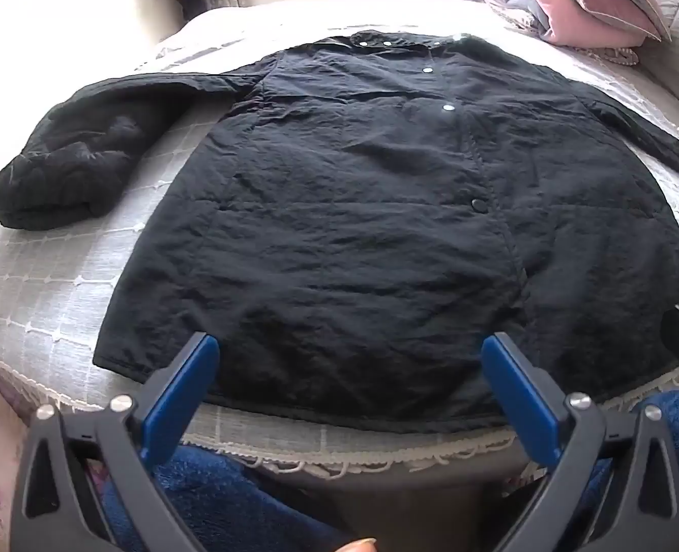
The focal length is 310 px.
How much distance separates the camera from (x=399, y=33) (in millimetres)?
419

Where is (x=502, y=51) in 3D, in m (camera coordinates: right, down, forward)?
(0.277, -0.379, 0.382)

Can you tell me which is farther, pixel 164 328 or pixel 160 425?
pixel 164 328

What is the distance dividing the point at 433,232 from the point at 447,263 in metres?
0.026

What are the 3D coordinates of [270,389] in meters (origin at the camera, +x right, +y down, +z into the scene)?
(-0.038, 0.064, 0.165)

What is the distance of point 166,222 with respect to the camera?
23.0 cm

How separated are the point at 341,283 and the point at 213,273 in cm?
8.8

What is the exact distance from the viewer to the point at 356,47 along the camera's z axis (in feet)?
1.285

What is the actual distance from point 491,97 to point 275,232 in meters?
0.305

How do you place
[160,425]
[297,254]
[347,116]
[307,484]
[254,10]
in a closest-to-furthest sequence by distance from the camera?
[160,425] → [307,484] → [297,254] → [347,116] → [254,10]

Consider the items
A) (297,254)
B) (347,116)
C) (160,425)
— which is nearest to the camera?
(160,425)

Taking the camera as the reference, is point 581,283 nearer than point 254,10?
Yes

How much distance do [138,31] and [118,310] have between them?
173.4cm

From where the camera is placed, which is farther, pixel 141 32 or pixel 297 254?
pixel 141 32

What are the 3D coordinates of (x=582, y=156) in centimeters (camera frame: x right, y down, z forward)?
(25.8, -12.2, 24.2)

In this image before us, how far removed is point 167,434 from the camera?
0.071m

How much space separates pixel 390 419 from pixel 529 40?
37.29 inches

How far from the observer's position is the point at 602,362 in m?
0.141

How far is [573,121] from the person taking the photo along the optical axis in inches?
10.94

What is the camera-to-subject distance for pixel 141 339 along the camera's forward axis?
0.179 metres

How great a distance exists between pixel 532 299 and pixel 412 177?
130 mm

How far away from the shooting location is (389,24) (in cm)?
56.4

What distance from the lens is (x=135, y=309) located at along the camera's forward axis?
19.1 centimetres
